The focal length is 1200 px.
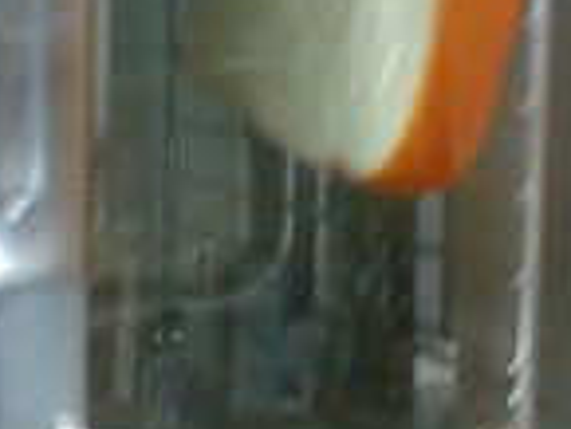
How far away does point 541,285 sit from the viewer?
261mm

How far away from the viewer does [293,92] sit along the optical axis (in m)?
0.30

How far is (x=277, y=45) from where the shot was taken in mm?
303

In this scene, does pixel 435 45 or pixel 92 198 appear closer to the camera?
pixel 92 198

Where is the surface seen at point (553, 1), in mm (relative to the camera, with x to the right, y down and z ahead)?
(56, -45, 250)

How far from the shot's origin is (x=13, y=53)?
0.556ft

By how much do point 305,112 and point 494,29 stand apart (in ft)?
0.20

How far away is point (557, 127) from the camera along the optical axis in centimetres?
25.6

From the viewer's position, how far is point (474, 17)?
246 millimetres

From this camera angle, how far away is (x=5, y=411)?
23.0 cm

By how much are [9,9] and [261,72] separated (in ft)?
0.49

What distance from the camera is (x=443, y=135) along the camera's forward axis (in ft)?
0.85

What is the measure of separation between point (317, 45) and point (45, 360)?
0.333 feet

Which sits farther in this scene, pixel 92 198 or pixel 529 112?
pixel 529 112

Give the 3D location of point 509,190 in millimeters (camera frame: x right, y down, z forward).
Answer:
(49, -5, 263)

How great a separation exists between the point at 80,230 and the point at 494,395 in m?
0.13

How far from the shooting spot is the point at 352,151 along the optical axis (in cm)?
27.2

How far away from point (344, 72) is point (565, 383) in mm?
84

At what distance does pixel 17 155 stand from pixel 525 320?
13.2 centimetres

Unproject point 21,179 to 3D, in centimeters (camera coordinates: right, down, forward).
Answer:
(-3.8, -0.5, 17.4)

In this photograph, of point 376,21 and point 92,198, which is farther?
point 376,21
